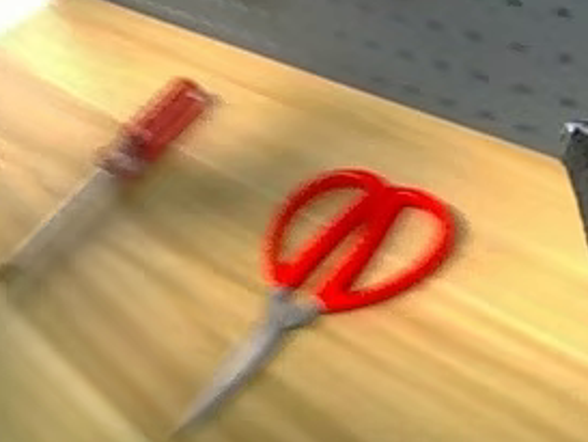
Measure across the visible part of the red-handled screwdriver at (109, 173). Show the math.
Physical size: about 16.8 cm
Edges: (5, 278), (197, 86)
Size in pixels = sqrt((197 - 5)^2 + (278 - 86)^2) = 272 px
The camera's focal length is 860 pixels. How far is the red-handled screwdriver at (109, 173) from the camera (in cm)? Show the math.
Distance = focal length * physical size / size in pixels = 860 * 16.8 / 272 = 53.1 cm
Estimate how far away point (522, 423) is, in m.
0.312
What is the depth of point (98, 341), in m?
0.416
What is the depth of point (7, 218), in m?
0.523
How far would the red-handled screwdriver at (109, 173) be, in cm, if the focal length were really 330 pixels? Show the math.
Distance = focal length * physical size / size in pixels = 330 * 16.8 / 272 = 20.4 cm
